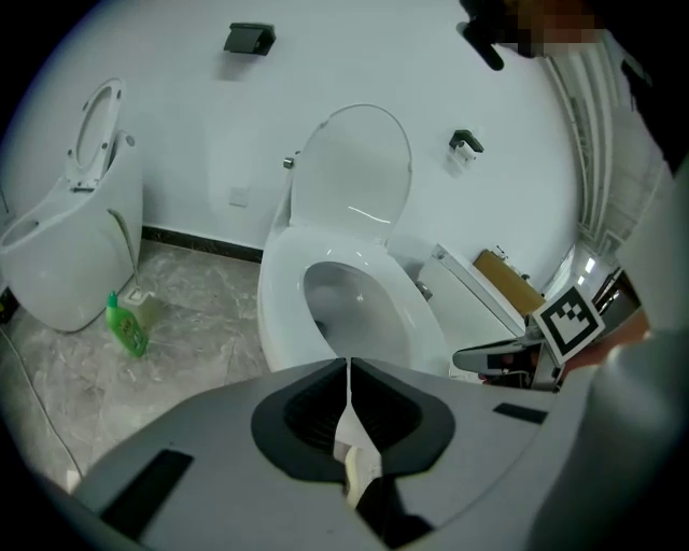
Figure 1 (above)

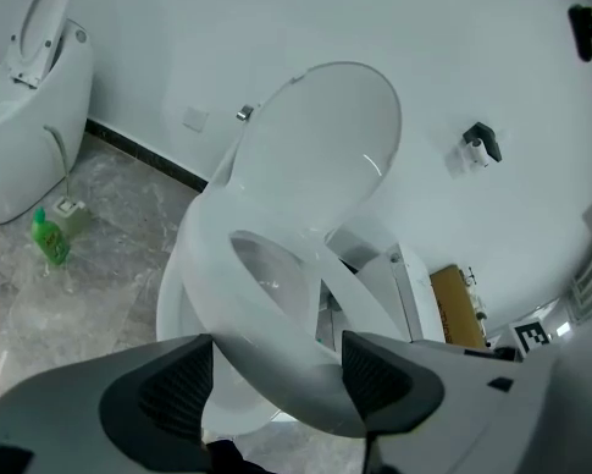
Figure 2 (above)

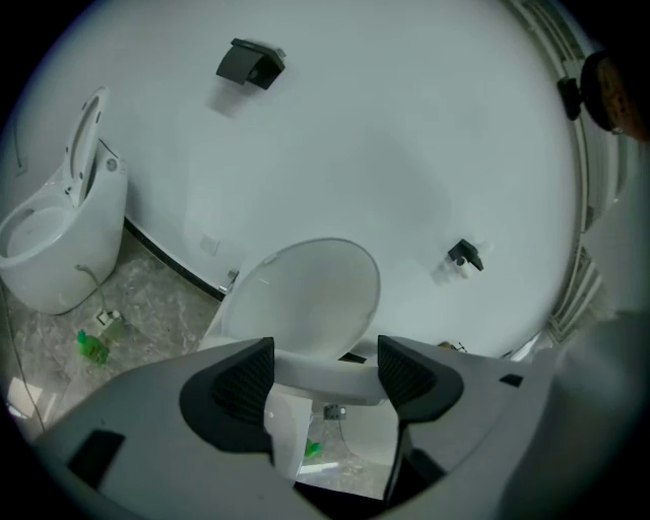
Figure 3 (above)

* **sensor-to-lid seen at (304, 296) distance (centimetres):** 33.7
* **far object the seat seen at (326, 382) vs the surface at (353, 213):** surface at (353, 213)
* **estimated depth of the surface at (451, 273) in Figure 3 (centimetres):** 67.3
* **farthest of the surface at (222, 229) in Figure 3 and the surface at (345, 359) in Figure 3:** surface at (345, 359) in Figure 3
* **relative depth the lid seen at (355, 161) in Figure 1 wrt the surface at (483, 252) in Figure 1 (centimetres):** -76.2
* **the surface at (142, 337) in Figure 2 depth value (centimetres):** 41.8
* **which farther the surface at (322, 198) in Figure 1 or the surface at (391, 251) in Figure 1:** surface at (391, 251) in Figure 1
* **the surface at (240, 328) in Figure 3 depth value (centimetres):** 34.3
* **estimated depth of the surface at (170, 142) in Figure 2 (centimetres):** 68.2
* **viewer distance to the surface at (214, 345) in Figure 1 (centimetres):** 43.6
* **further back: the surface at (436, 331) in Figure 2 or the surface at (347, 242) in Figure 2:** surface at (347, 242) in Figure 2
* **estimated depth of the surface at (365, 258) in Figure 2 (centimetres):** 119.2
